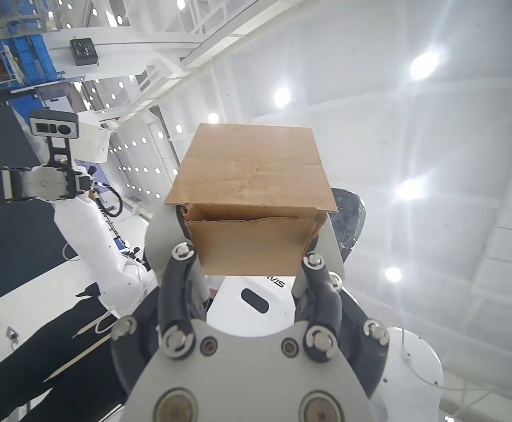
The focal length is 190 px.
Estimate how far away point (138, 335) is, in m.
0.069
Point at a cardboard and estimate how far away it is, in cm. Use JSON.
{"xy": [253, 188], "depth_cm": 9.7}
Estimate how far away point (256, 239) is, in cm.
11.0
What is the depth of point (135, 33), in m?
4.878
